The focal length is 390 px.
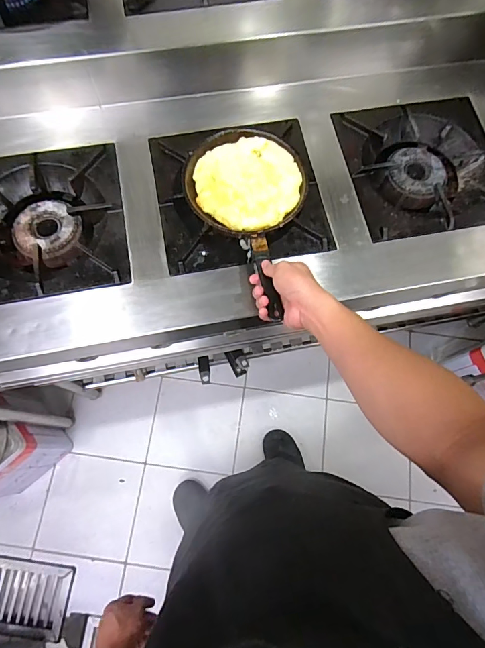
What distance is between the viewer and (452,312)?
52.69 inches

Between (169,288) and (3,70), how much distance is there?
0.568 metres

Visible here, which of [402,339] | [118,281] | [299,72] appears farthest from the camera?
[402,339]

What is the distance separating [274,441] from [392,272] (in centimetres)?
70.0

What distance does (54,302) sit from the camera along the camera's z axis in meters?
0.657

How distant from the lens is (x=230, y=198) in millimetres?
680

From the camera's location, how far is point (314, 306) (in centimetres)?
49.5

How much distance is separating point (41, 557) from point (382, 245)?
1.483 meters

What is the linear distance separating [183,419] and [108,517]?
0.396m

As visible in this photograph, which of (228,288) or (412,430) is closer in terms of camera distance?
(412,430)

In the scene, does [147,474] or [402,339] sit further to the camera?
[402,339]

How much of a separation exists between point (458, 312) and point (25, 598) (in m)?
1.694

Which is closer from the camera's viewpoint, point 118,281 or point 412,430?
point 412,430

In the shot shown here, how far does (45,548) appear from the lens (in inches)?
50.51

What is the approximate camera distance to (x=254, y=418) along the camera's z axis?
141.5cm

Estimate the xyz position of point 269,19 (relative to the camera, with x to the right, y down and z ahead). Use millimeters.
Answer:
(61, -685, 889)

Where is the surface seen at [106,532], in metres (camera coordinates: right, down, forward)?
(-0.448, 0.686, 1.297)

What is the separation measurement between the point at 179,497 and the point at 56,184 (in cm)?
104.1

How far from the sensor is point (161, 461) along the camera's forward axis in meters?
1.365

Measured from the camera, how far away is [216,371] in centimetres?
143.9

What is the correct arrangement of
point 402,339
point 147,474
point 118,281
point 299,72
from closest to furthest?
point 118,281 < point 299,72 < point 147,474 < point 402,339

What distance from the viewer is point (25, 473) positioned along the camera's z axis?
1.191 metres

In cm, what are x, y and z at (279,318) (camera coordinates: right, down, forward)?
(5.2, -0.8, 56.5)
